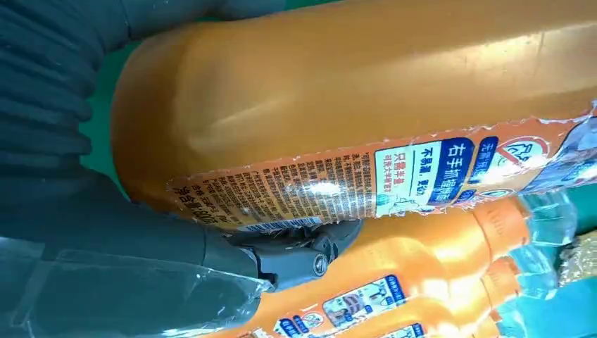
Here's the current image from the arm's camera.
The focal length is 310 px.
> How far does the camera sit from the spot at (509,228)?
approximately 0.200 meters
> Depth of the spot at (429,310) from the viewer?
approximately 0.242 meters
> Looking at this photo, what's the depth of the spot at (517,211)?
approximately 0.202 meters
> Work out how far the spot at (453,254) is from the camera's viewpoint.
approximately 0.195 meters
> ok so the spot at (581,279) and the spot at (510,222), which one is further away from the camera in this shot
the spot at (581,279)
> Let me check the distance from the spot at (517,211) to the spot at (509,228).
approximately 0.013 meters
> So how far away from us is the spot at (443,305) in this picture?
approximately 0.244 meters
